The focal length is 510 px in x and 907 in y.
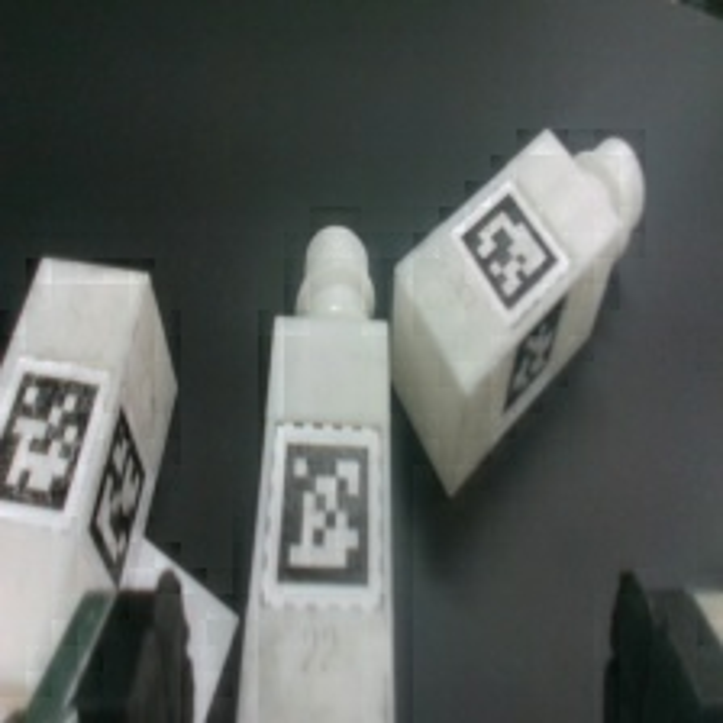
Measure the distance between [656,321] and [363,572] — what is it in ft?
0.415

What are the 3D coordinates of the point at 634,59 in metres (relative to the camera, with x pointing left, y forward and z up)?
(-0.122, 0.234, 0.076)

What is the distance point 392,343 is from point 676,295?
10.7cm

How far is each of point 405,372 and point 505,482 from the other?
0.117 ft

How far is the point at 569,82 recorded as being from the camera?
0.227 meters

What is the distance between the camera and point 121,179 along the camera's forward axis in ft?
0.661

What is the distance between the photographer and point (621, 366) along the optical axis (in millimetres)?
172

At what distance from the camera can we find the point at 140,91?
220 millimetres

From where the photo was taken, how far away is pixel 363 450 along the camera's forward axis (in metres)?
0.123

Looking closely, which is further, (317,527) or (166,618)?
(317,527)

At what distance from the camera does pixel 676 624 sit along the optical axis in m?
0.072

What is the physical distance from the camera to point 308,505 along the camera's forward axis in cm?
11.8

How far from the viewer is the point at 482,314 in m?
0.140

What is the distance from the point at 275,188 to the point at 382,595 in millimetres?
119

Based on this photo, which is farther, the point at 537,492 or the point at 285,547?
the point at 537,492

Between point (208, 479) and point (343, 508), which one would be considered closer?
point (343, 508)

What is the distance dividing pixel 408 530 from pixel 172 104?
0.147m

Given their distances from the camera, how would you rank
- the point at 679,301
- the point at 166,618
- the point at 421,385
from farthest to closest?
the point at 679,301
the point at 421,385
the point at 166,618

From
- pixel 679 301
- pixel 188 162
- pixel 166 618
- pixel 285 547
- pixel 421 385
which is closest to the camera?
pixel 166 618

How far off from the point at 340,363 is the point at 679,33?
20.9 centimetres

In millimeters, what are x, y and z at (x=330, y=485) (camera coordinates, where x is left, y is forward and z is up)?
(8, 120, -17)

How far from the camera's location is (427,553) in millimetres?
147

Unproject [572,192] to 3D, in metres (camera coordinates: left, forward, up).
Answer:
(-0.064, 0.159, 0.029)
